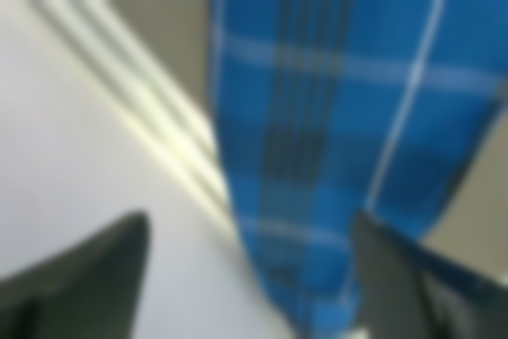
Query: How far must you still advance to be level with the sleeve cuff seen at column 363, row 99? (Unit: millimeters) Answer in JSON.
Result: {"estimate_mm": 98}
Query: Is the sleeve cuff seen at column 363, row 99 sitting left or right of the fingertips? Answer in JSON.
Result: {"estimate": "right"}
